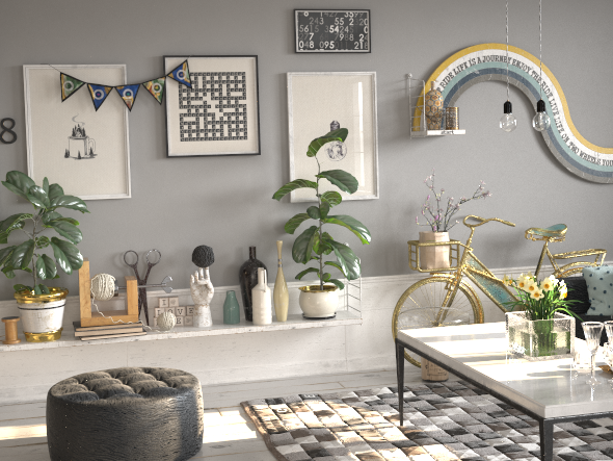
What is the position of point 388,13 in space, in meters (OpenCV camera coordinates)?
(0.52, -1.38, 5.79)

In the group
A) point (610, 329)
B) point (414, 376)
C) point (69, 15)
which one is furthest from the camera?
point (414, 376)

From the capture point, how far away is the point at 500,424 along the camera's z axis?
15.2 ft

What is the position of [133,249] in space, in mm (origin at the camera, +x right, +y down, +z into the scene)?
(-1038, 112, 5496)

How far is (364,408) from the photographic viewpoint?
498 cm

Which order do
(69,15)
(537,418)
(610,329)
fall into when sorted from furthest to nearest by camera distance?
(69,15), (610,329), (537,418)

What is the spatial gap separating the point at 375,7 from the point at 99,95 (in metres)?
1.81

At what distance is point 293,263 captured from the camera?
5.76 meters

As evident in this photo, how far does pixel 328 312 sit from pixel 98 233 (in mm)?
1456

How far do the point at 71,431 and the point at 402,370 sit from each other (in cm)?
162

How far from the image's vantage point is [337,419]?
481 centimetres

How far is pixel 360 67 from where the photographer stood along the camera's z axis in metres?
5.77

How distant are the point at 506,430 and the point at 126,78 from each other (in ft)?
9.47

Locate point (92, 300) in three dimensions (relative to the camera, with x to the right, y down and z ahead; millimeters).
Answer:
(-1208, 393, 5187)

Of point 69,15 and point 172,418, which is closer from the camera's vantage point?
point 172,418

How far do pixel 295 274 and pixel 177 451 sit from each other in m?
1.84

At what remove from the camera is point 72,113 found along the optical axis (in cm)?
532

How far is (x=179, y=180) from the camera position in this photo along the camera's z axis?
5.53 metres

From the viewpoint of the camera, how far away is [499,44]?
5.97 m

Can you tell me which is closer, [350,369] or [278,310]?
[278,310]

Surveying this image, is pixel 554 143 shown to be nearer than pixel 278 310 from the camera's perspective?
No

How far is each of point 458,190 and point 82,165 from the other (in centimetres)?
240

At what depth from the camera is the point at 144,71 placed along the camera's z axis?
17.8ft
